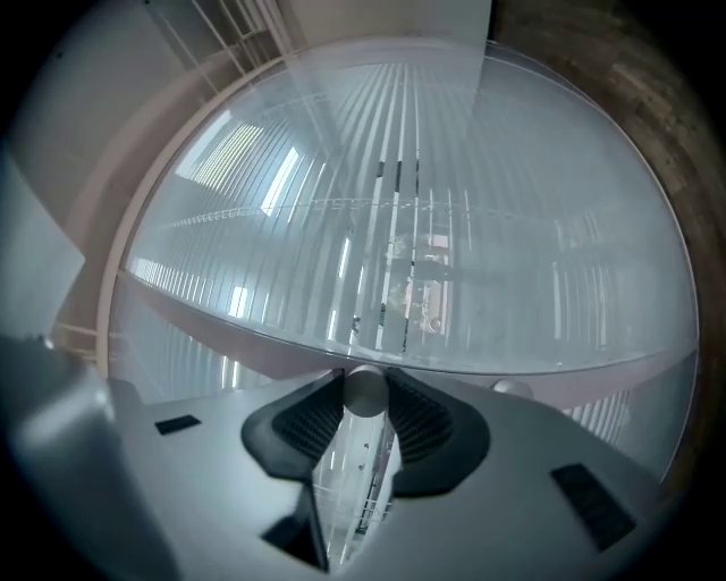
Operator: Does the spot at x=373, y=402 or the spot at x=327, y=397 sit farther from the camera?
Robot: The spot at x=373, y=402 is deeper.
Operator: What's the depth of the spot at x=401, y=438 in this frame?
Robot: I'd estimate 8.0 cm.
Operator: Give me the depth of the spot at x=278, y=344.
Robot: Close to 12.6 cm.
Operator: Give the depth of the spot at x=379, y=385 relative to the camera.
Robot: Close to 10.5 cm.
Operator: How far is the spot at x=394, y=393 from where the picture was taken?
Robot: 9.8 cm from the camera.
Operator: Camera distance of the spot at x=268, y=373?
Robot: Somewhere near 12.3 cm.
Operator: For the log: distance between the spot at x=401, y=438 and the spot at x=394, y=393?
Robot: It comes to 2.8 cm.
